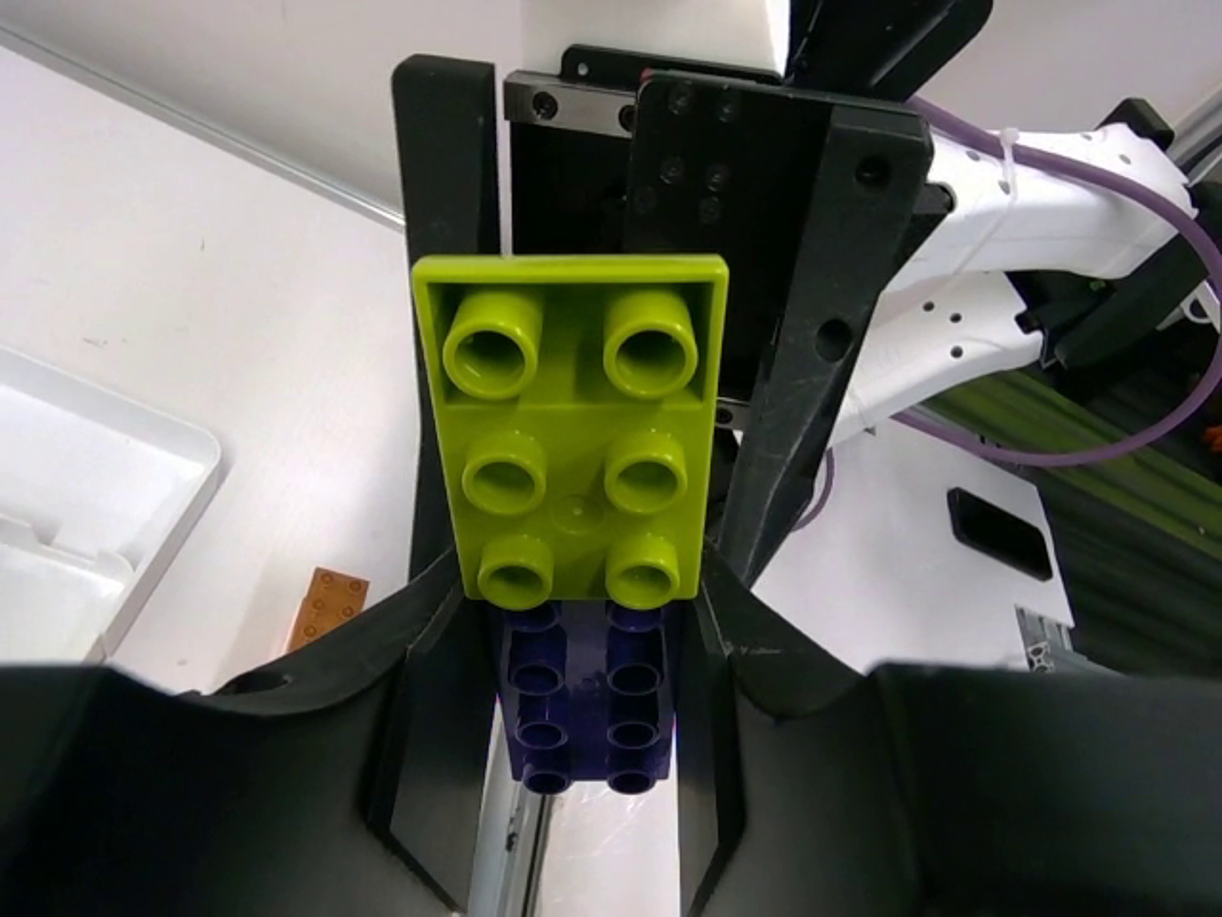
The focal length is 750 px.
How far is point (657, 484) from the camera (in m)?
0.09
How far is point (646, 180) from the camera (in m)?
0.16
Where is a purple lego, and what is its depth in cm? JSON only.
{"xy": [587, 667], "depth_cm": 11.9}
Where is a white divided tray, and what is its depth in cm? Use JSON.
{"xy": [107, 478], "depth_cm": 45.9}
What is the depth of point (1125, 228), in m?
0.37
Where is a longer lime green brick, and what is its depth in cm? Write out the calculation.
Location: (569, 363)
Opposite edges: (438, 432), (711, 432)
Apparent size = 711 − 438 = 273 px
Real size ≈ 3.3 cm
Distance = focal length × real size ÷ apparent size = 750 × 3.3 ÷ 273 = 9.1 cm
